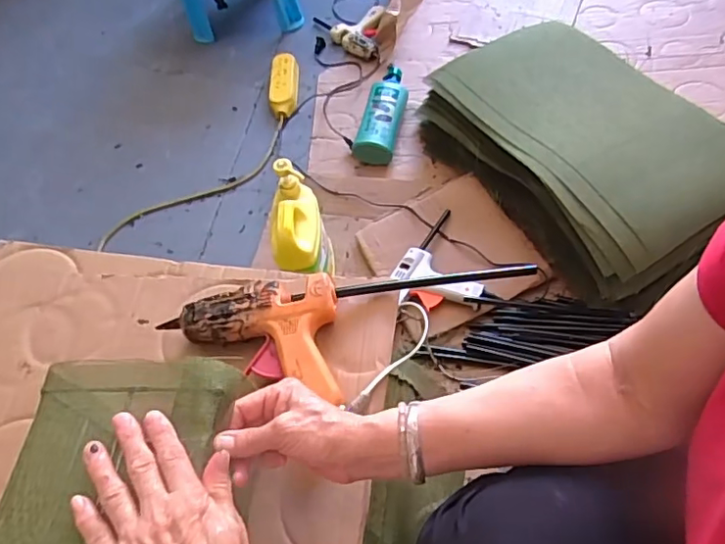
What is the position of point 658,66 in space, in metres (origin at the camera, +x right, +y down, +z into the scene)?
(0.680, -0.473, 1.206)

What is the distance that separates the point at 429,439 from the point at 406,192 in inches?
28.93

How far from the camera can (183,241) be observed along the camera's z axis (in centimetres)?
113.8

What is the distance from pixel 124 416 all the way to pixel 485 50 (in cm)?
96.7

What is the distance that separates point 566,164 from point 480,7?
707 millimetres

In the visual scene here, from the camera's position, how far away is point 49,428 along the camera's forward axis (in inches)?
17.47

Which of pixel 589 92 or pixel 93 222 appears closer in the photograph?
pixel 589 92

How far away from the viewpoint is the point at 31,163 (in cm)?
139.4

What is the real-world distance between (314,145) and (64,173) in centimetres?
56.1

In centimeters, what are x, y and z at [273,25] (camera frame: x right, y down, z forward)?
(-21.7, -62.4, 146.6)

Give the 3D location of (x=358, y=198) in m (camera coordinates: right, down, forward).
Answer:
(-0.004, -0.145, 1.114)

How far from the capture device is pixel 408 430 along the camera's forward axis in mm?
424

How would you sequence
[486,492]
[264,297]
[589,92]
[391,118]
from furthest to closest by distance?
[391,118]
[589,92]
[264,297]
[486,492]

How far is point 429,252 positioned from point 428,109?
0.321 m

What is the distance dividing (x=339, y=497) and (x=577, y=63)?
2.963 ft

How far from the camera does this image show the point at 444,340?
92.9cm

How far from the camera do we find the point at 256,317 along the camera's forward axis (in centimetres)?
58.5

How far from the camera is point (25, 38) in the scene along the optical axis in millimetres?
1662

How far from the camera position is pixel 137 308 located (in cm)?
65.7

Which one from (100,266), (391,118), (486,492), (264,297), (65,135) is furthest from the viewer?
(65,135)

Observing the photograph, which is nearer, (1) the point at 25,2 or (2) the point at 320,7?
(2) the point at 320,7

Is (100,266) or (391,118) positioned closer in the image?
(100,266)

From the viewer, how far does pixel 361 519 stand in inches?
19.65
